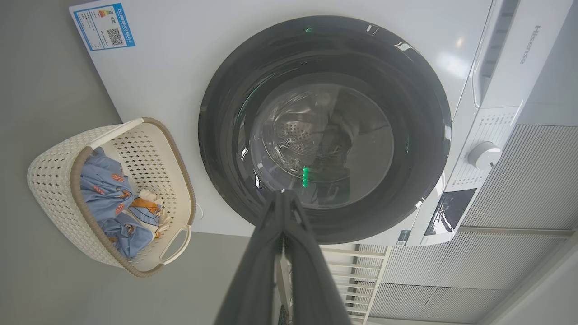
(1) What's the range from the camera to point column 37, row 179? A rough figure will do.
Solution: That's 32 cm.
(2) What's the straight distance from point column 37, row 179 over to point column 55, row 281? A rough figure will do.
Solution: The distance is about 18 cm.
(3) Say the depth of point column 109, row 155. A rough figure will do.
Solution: Its depth is about 46 cm.
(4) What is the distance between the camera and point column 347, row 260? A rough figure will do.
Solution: I'd estimate 165 cm.
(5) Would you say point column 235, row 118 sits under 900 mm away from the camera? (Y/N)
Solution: Y
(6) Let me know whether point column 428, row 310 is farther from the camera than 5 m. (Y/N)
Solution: N
